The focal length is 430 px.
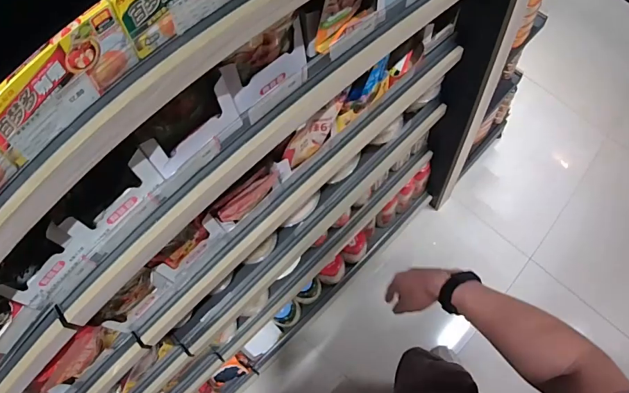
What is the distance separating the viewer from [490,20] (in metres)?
0.776

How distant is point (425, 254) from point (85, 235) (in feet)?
4.156

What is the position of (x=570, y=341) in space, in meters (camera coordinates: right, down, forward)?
(0.269, 0.165, 0.387)

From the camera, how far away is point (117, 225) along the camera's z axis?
19.36 inches

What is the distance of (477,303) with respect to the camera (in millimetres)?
525

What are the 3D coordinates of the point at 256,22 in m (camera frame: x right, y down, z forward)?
(-0.061, -0.166, 0.391)

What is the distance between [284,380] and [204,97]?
47.37 inches

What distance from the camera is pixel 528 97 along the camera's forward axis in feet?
6.468

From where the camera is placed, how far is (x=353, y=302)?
151.4 cm

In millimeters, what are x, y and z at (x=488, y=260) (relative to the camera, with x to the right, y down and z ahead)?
(645, 251, 1513)

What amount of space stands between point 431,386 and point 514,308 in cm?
20.5

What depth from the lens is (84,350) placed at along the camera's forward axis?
0.567m

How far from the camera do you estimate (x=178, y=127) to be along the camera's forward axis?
499 mm

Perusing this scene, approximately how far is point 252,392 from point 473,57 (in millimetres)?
1240

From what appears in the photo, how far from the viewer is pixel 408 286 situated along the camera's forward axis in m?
0.635

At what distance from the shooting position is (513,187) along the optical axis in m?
1.663
